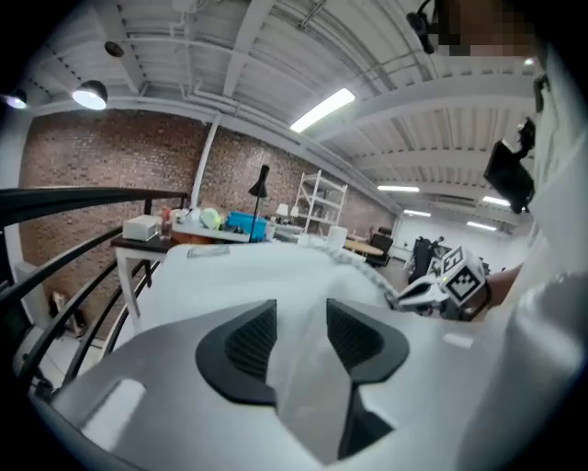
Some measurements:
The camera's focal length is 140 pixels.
The surface at (188, 155) and the surface at (401, 250) differ in depth, and the closer of them is the surface at (188, 155).
Looking at the surface at (207, 181) and the surface at (246, 228), the camera sits closer to the surface at (246, 228).
From the lens, the surface at (229, 117) is about 2.11 m away.
Measured point to point, the surface at (246, 228) and the surface at (229, 117) are 2.67 m apart.
Taking the surface at (280, 139) as the reference, the surface at (336, 215) is farther away by 1.00 m.
